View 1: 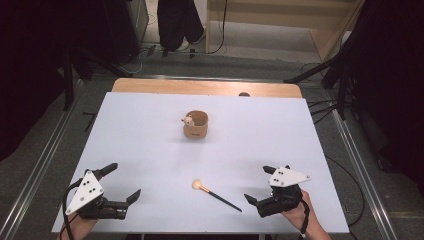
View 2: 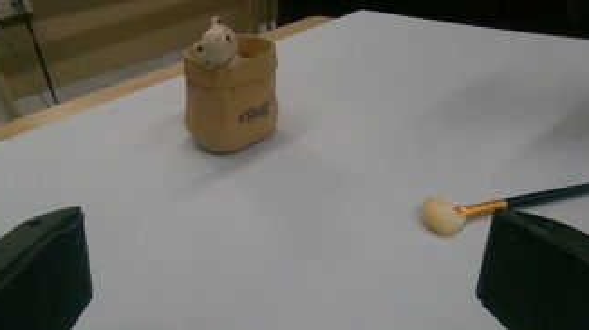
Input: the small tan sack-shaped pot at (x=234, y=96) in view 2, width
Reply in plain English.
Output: About 7.3 centimetres.
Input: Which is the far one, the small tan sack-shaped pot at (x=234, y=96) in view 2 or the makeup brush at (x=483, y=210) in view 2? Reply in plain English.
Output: the small tan sack-shaped pot
